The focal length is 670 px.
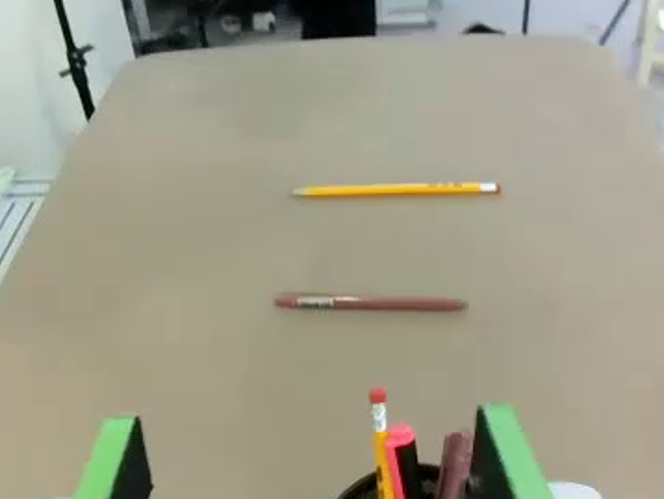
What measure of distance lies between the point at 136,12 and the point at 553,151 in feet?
8.890

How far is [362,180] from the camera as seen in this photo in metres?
0.601

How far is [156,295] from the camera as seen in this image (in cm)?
51.6

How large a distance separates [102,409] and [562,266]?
1.174 feet

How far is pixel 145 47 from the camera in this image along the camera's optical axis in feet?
9.261

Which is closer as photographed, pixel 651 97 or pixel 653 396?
pixel 653 396

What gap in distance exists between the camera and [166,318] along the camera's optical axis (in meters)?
0.498

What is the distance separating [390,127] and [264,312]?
0.259 meters

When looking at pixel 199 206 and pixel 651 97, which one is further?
pixel 651 97

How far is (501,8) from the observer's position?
292.7 cm

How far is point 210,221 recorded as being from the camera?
1.885 feet

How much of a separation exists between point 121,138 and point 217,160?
4.91 inches

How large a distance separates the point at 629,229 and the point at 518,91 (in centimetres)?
22.8

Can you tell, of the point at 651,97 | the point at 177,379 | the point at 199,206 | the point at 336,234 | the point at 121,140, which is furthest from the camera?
the point at 651,97

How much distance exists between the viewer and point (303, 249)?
0.543 metres

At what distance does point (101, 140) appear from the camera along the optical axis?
687mm

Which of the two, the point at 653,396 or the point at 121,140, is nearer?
the point at 653,396

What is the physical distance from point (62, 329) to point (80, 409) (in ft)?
0.266

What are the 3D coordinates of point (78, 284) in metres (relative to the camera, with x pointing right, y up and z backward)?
(-0.209, -0.030, -0.532)

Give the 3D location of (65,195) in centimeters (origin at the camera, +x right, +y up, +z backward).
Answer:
(-25.9, 5.2, -62.1)

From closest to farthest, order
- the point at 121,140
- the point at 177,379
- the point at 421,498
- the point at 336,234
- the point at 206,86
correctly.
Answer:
the point at 421,498, the point at 177,379, the point at 336,234, the point at 121,140, the point at 206,86

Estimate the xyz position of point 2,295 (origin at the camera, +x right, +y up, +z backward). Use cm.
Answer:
(-28.0, -4.0, -52.7)

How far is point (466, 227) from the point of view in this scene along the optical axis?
0.545m
